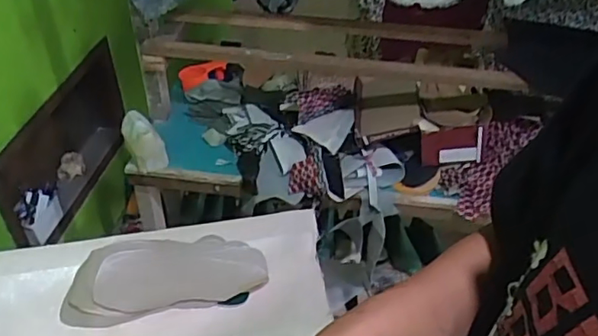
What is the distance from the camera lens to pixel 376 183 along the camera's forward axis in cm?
123.2

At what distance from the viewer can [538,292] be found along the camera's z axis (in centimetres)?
29.5

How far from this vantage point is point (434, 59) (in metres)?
1.40

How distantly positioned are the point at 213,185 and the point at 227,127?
147 millimetres

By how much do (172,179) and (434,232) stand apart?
0.73 meters

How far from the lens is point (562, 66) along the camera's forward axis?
1320mm

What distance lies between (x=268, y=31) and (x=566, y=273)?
1086 millimetres

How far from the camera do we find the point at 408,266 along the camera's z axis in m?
1.52

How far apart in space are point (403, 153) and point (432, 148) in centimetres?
9.0

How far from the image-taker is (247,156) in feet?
4.18

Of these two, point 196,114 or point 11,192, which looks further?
point 11,192

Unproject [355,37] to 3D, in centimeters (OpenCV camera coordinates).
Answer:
(13.0, -30.4, 134.1)

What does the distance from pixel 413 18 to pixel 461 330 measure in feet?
3.14

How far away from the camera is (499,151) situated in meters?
1.26

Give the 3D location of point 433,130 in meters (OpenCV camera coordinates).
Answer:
(0.281, -0.079, 1.203)

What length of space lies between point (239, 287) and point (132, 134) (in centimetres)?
50.4

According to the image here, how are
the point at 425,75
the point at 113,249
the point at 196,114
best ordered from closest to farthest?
the point at 113,249 < the point at 425,75 < the point at 196,114

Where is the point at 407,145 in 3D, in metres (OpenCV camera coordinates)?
(0.244, -0.051, 1.295)

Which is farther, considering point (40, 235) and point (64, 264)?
point (40, 235)

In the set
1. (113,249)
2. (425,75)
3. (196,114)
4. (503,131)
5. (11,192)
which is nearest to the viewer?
(113,249)

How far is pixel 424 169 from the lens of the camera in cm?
125.9

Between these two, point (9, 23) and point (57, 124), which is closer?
point (9, 23)

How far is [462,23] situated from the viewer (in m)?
1.28
